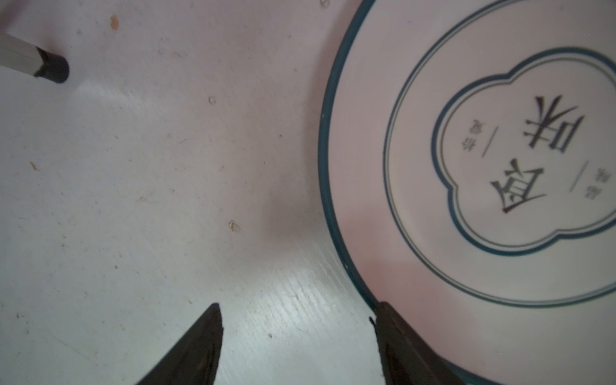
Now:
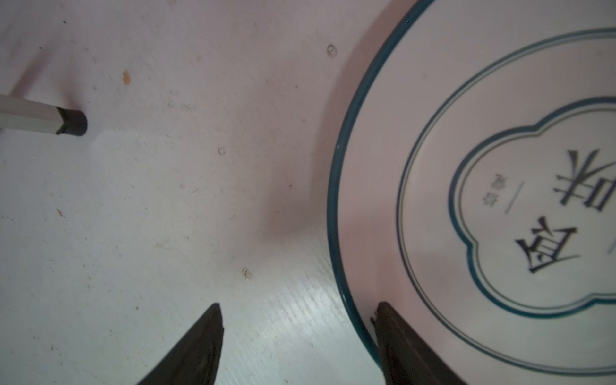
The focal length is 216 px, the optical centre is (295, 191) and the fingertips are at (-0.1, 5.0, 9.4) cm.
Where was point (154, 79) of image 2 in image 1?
[144, 25]
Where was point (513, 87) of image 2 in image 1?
[488, 37]
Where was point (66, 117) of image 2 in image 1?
[46, 58]
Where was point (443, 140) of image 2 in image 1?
[426, 87]
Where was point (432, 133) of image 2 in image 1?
[414, 83]
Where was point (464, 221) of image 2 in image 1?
[445, 165]
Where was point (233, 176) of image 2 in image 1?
[223, 126]
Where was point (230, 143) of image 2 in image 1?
[221, 93]
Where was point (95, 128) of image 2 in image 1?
[77, 76]
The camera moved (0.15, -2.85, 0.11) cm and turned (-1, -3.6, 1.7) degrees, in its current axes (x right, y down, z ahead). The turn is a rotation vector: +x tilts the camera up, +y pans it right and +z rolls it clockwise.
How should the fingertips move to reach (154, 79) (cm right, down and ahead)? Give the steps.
Same point in image 1: (144, 25)
Lens distortion: small
With the camera's turn undone = (144, 25) rotated by (1, 3.6, -1.7) degrees = (157, 30)
Shift in y = 30 − 79 = -49 px
Pixels from centre = 30 − 191 = -161 px
Depth = (focal length × move down − pixels from centre × move ahead) / shift = (216 × (-2.85) − (-161) × 0.11) / (-49) = (-615.6 − (-17.71)) / (-49) = -597.89 / (-49) = 12.2 cm
Right of the camera ≈ -8.0 cm
Down from the camera ≈ -5.9 cm
Offset = (right, down, depth) − fingertips = (-8.0, -5.9, 12.2) − (-0.1, 5.0, 9.4) = (-7.9, -10.9, 2.8) cm
If I closed now, would that point be between the fingertips? no
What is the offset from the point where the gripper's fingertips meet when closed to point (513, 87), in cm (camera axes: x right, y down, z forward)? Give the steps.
Same point in image 1: (488, 37)
Lens distortion: small
With the camera's turn undone = (488, 37) rotated by (1, 3.6, -1.7) degrees = (512, 15)
Shift in y = 15 − 87 = -72 px
Pixels from centre = 15 − 191 = -176 px
Depth = (focal length × move down − pixels from centre × move ahead) / shift = (216 × (-2.85) − (-176) × 0.11) / (-72) = (-615.6 − (-19.36)) / (-72) = -596.24 / (-72) = 8.3 cm
Right of the camera ≈ 8.4 cm
Down from the camera ≈ -3.8 cm
Offset = (right, down, depth) − fingertips = (8.4, -3.8, 8.3) − (-0.1, 5.0, 9.4) = (8.5, -8.8, -1.1) cm
If I closed now, would that point be between the fingertips? no
